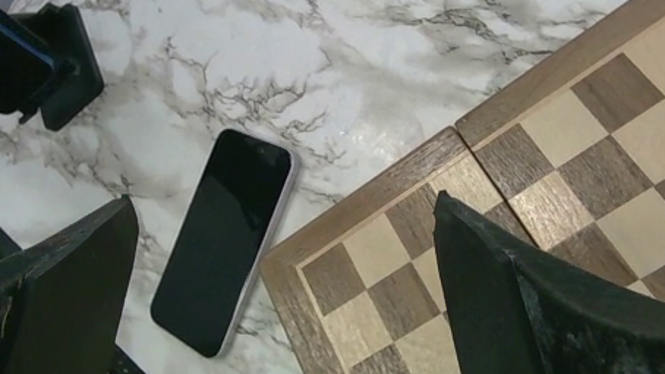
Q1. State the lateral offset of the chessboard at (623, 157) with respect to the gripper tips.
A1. Approximately 15.7 centimeters to the right.

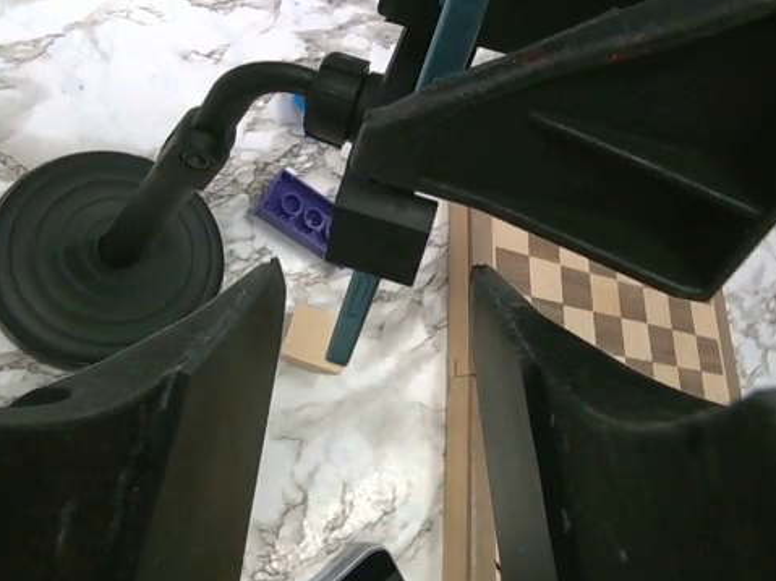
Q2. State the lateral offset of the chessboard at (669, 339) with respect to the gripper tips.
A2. Approximately 22.0 centimeters to the right.

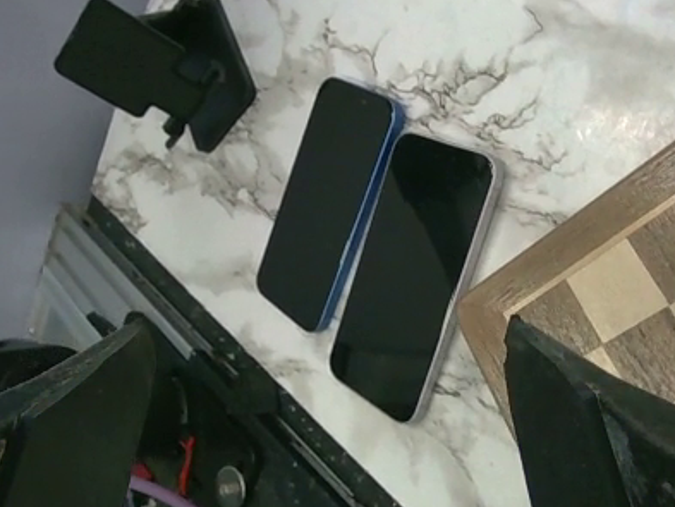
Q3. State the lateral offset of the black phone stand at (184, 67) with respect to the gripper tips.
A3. Approximately 10.8 centimeters to the left.

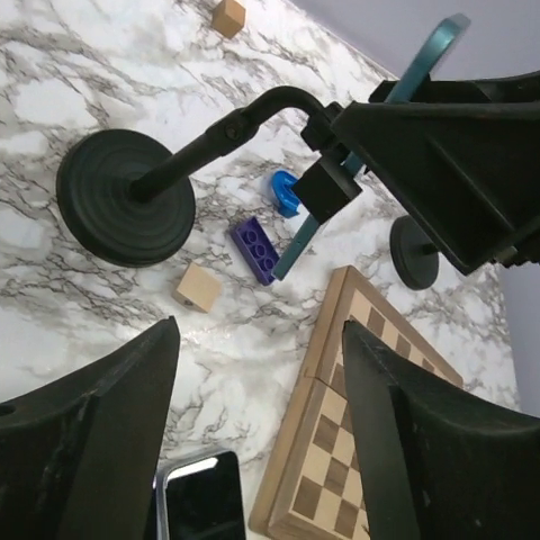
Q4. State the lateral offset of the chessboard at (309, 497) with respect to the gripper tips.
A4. Approximately 3.5 centimeters to the right.

